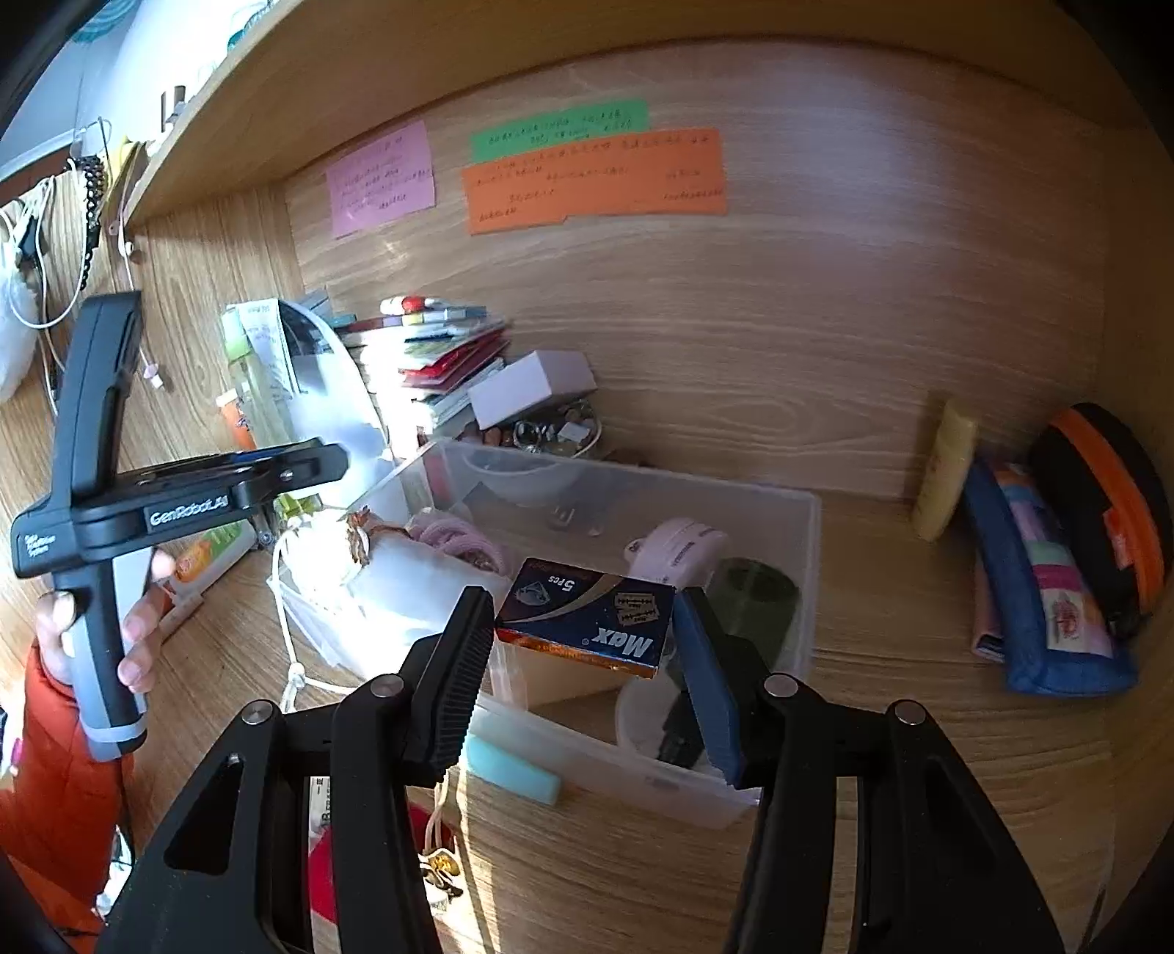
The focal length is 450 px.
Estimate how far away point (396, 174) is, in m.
0.32
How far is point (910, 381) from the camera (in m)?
0.26
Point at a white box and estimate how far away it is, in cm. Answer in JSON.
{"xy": [533, 386], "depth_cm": 31.2}
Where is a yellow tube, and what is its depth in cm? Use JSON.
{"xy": [947, 470], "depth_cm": 23.2}
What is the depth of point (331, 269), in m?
0.41
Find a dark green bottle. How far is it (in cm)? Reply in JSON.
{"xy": [756, 602], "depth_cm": 16.3}
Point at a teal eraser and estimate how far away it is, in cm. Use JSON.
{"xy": [514, 767], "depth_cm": 17.1}
